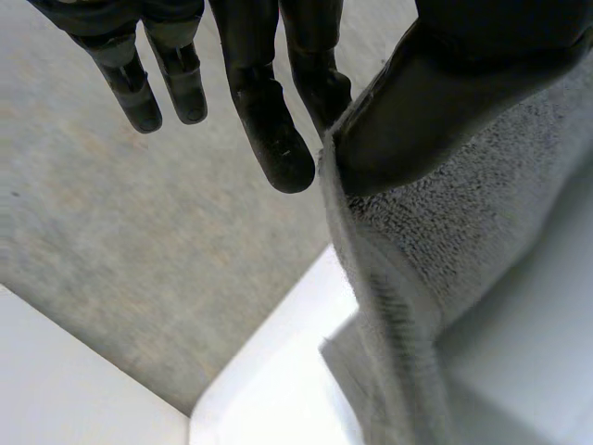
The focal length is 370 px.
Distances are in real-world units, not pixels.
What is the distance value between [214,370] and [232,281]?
0.566ft

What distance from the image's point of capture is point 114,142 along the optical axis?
62.8 cm

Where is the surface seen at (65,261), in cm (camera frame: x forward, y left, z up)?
(61.6, 39.6, -6.2)

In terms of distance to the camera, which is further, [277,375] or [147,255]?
[147,255]

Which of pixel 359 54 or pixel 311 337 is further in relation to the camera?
pixel 359 54

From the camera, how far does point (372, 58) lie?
0.747m

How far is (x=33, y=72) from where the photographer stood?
1.932 feet

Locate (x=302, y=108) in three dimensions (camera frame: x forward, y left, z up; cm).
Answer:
(71.3, -1.0, 22.9)

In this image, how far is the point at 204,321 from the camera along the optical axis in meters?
0.682

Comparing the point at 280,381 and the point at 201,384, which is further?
the point at 201,384

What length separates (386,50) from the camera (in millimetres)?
757

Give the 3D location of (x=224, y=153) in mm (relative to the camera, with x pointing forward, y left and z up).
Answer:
(678, 136, 135)

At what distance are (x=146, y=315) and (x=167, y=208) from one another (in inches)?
7.81

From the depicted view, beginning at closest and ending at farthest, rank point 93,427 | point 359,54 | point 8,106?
point 93,427 → point 8,106 → point 359,54

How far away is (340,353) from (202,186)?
1.290 ft

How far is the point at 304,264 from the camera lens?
726mm

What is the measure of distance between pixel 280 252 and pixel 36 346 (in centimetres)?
41.3

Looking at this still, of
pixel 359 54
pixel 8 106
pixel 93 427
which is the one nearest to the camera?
pixel 93 427

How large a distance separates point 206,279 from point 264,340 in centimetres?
15.7

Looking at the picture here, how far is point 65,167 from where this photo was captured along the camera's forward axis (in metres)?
0.609

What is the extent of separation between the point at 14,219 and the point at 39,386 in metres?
0.288

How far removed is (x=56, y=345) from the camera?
1.822 feet

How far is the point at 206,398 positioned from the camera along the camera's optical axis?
0.651 m
